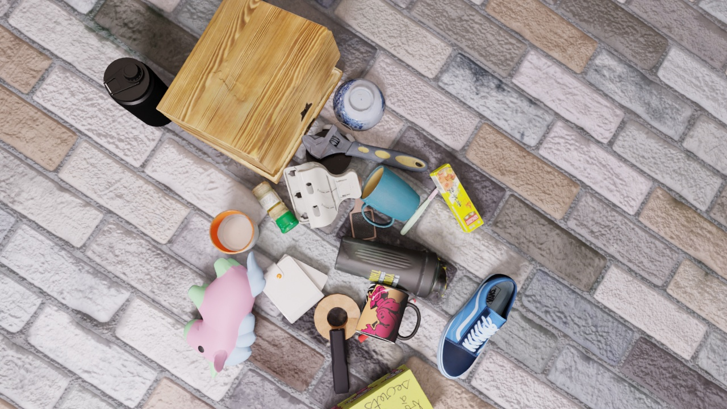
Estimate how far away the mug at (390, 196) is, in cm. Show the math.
Edge pixels: (366, 179), (411, 216)
Real span parallel to the image plane ≈ 11.9 cm
Apparent span = √((411 - 366)² + (216 - 179)²) = 58 px
Focal length ≈ 520 px
Distance = focal length × real span / apparent span = 520 × 11.9 / 58 = 106.7 cm
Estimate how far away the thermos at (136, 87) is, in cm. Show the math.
Edge pixels: (105, 70), (170, 120)
Real span parallel to the image plane ≈ 15.4 cm
Apparent span = √((170 - 105)² + (120 - 70)²) = 82 px
Distance = focal length × real span / apparent span = 520 × 15.4 / 82 = 97.7 cm
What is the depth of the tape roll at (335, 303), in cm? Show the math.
Edge pixels: (313, 315), (360, 315)
Real span parallel to the image plane ≈ 9.4 cm
Apparent span = 360 - 313 = 47 px
Distance = focal length × real span / apparent span = 520 × 9.4 / 47 = 104.0 cm
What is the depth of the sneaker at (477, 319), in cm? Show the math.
Edge pixels: (511, 278), (440, 372)
Real span parallel to the image plane ≈ 23.6 cm
Apparent span = √((511 - 440)² + (372 - 278)²) = 118 px
Distance = focal length × real span / apparent span = 520 × 23.6 / 118 = 104.0 cm
